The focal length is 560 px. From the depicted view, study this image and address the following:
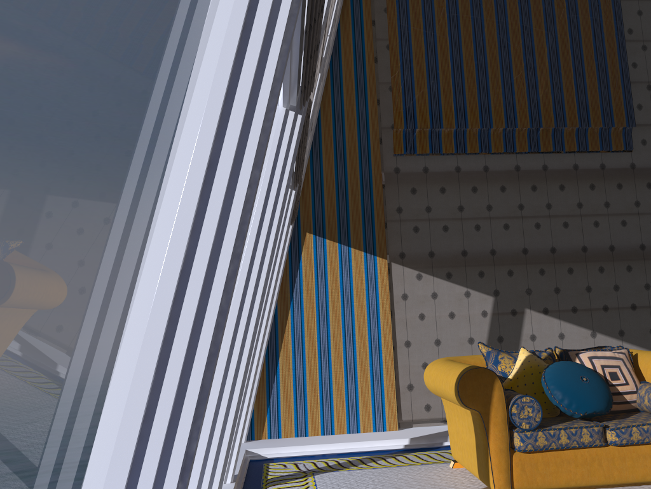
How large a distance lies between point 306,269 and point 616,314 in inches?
130

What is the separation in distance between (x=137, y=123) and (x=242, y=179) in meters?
22.3

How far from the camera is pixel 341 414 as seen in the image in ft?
18.1

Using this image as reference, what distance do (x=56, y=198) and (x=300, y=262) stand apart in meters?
17.9

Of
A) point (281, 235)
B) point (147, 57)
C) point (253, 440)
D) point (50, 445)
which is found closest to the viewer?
point (281, 235)

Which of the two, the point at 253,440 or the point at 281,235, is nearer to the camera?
the point at 281,235

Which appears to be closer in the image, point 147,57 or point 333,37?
point 333,37

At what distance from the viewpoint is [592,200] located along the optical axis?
611 cm

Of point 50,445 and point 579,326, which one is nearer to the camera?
point 579,326

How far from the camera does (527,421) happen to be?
3.54 meters

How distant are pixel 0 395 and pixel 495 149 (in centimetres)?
1858

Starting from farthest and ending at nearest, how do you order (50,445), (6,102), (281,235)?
(6,102), (50,445), (281,235)

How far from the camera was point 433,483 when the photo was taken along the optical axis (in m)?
3.95

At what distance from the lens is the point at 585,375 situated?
3.78m

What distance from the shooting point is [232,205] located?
1125 millimetres

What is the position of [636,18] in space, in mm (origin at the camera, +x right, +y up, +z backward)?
(3421, 2661, -6467)

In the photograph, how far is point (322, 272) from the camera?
5682 mm

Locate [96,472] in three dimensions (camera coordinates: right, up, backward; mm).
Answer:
(-1265, -1160, -2956)

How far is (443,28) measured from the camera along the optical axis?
605 cm

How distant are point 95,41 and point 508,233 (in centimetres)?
2148

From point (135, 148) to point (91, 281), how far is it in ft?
17.2

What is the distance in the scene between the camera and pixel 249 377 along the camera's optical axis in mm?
4000

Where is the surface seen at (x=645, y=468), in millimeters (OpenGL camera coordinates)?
(1956, -1385, -3581)
